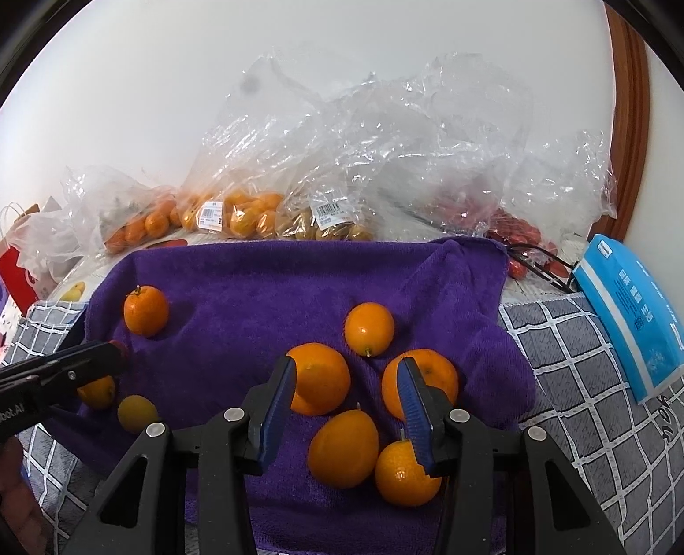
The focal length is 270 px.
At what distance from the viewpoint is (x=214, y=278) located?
23.4 cm

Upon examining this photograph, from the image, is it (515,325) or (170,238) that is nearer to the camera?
(515,325)

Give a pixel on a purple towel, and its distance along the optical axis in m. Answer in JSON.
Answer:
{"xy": [262, 276], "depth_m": 0.234}

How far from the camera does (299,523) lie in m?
0.079

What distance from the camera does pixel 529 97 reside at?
25.8 centimetres

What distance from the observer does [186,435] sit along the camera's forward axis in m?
0.064

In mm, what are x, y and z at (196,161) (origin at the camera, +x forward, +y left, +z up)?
(321, 205, 168)

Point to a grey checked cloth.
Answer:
(575,391)

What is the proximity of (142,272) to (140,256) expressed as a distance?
18mm

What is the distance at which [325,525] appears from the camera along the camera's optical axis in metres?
0.081

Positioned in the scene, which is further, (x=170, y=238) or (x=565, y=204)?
(x=170, y=238)

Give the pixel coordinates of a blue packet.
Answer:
(627, 312)

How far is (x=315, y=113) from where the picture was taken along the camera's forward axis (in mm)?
286

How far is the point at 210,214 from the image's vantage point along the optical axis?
0.315 m

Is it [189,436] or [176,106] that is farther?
[176,106]

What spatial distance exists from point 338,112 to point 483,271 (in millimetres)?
238

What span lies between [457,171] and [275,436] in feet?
0.778

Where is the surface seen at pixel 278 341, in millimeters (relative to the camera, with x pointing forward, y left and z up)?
(181, 44, -44)

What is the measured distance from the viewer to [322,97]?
1.000ft

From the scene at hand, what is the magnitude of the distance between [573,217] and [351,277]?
319 mm
